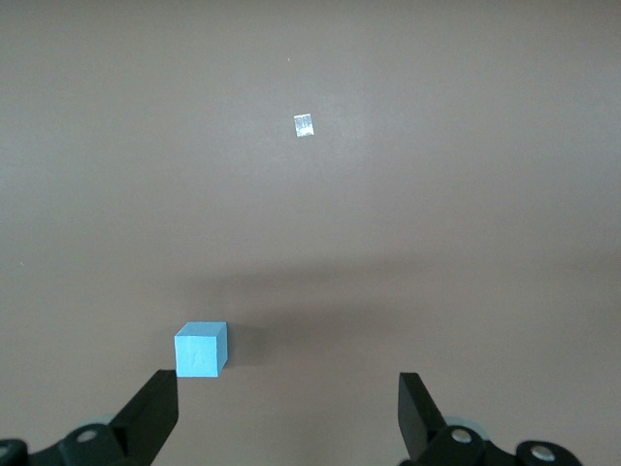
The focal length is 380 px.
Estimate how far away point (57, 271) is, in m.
0.572
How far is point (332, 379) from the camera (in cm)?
59.9
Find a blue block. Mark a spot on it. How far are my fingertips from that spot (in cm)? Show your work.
Where the fingertips would meet: pixel (289, 379), depth ≈ 16.4 cm
Blue block: pixel (201, 345), depth ≈ 52.1 cm
Ahead = object depth − fingertip depth = 52.1 − 16.4 = 35.7 cm
Right of the fingertips ≈ -14.6 cm
Down from the fingertips ≈ 8.8 cm
Straight-line distance = √(ahead² + right² + down²) = √(35.7² + (-14.6)² + 8.8²) = 39.6 cm
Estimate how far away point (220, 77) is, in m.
0.528
